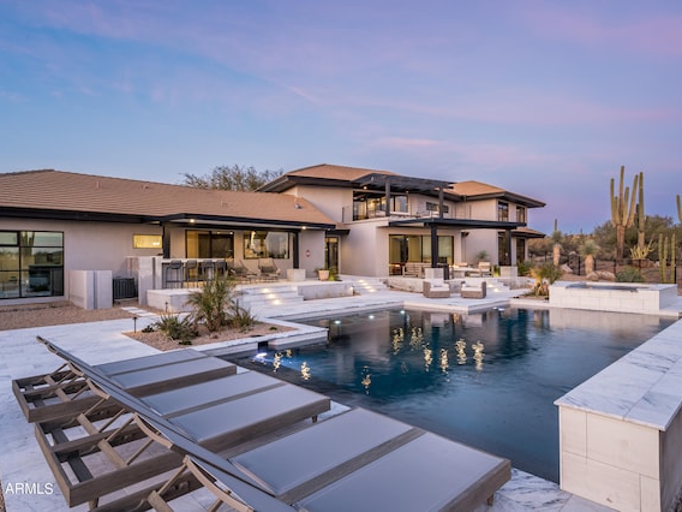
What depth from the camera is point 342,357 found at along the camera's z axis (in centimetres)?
794

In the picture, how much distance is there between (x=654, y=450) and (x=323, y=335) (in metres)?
7.45

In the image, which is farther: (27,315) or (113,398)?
(27,315)

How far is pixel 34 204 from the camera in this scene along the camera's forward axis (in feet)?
46.5

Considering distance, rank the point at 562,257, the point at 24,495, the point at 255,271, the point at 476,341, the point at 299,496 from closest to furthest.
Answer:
the point at 299,496 → the point at 24,495 → the point at 476,341 → the point at 255,271 → the point at 562,257

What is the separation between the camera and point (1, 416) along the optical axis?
187 inches

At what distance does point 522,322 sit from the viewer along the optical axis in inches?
457

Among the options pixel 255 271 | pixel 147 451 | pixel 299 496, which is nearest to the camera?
pixel 299 496

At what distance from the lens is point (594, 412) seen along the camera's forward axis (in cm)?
290

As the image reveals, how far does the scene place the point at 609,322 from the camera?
1116cm

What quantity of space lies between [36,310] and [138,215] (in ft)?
15.8

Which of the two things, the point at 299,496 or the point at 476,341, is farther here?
the point at 476,341

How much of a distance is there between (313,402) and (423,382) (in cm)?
257

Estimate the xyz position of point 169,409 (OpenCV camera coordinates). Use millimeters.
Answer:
(-1813, 1627, 4225)

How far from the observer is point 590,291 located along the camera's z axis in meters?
13.7

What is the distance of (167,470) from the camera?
2964 millimetres

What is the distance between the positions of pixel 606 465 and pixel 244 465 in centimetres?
271

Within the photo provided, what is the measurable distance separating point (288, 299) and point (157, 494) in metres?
12.9

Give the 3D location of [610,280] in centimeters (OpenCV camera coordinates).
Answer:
(1574, 144, 2245)

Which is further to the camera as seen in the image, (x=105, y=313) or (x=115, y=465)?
(x=105, y=313)

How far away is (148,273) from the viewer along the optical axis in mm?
14805

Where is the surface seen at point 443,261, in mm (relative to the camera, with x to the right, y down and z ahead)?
(6712, 353, 25381)

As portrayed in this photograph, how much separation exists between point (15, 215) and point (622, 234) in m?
32.4
